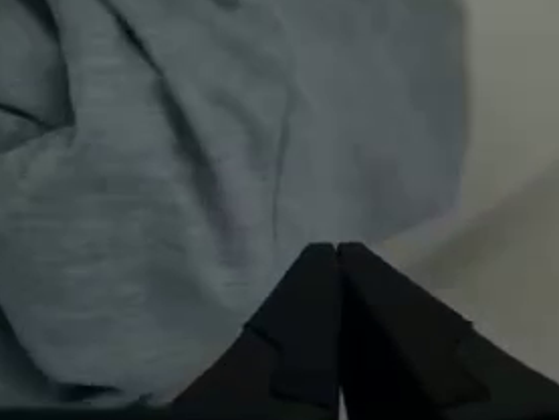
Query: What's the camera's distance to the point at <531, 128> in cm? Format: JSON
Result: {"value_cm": 28}
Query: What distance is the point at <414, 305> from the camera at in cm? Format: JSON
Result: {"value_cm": 8}
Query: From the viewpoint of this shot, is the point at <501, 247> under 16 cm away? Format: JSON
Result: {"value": false}
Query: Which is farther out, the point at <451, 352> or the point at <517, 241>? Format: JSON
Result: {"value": "point at <517, 241>"}
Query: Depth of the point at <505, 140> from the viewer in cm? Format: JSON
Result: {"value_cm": 28}
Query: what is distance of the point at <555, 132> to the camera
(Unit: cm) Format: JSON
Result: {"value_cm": 28}
